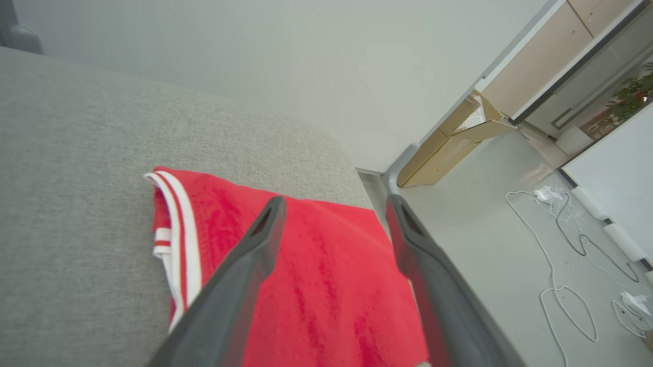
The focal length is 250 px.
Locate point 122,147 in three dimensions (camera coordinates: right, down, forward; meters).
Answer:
(-0.164, -0.029, 0.198)

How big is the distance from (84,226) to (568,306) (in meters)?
1.707

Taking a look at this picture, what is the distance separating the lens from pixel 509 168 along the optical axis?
1.951 metres

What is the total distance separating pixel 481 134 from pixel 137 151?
106.2 centimetres

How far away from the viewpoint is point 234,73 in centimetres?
53.7

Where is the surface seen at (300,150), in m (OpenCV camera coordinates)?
(-0.033, -0.041, 0.319)

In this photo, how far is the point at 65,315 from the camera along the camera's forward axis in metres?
0.122

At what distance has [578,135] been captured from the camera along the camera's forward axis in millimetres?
3118

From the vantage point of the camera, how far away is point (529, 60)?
8.399 feet

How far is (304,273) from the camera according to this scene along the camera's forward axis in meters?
0.184

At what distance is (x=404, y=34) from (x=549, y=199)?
2.067 meters

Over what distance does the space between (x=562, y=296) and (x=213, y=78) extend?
168.1 cm

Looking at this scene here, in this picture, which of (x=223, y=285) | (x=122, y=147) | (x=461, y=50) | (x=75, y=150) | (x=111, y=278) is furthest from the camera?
(x=461, y=50)

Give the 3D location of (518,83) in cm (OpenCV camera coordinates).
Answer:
(216.8, -111.8, 277.3)

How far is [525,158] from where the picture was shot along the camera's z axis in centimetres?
232.3

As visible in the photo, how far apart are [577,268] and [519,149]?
4.642ft

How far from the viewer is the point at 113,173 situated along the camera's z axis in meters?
0.180

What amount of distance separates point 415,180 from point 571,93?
338.0 centimetres

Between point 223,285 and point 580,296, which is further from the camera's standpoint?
point 580,296

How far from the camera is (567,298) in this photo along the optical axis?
116.0 centimetres

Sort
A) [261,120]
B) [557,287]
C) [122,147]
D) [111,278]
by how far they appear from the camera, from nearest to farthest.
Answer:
1. [111,278]
2. [122,147]
3. [261,120]
4. [557,287]

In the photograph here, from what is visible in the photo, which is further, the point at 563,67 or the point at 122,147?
the point at 563,67

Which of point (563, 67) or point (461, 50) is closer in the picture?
point (461, 50)
